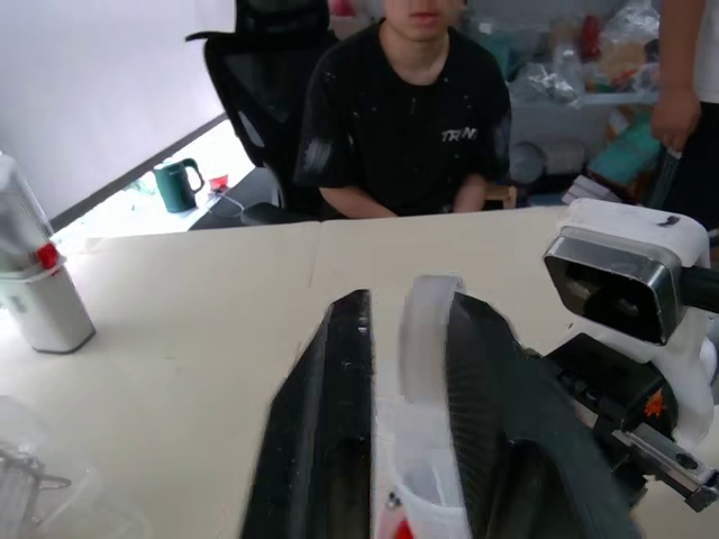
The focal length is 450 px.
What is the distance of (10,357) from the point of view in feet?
1.477

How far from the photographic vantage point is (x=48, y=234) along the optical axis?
1.401 feet

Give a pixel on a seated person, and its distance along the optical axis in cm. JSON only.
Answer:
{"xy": [416, 113], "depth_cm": 92.7}

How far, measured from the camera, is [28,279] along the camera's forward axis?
0.409m

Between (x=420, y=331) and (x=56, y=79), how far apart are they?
113.1cm

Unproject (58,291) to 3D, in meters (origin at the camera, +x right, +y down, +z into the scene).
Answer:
(-0.296, 0.019, 0.431)

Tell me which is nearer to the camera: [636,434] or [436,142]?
[636,434]

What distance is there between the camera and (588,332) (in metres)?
0.192

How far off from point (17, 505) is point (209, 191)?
148.2 cm

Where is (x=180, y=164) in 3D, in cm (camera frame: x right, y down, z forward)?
(-59.7, -35.9, 146.6)

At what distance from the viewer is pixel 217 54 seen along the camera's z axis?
42.07 inches

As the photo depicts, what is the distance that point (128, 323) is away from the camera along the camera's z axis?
19.20 inches

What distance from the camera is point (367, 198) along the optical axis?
39.59 inches

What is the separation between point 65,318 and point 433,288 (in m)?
0.463

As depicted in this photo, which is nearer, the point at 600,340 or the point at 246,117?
the point at 600,340

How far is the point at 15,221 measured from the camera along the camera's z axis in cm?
40.0

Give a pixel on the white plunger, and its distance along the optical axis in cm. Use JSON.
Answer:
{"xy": [427, 336], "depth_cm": 9.6}

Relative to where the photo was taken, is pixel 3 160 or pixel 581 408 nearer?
pixel 581 408

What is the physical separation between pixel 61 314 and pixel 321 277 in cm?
27.5
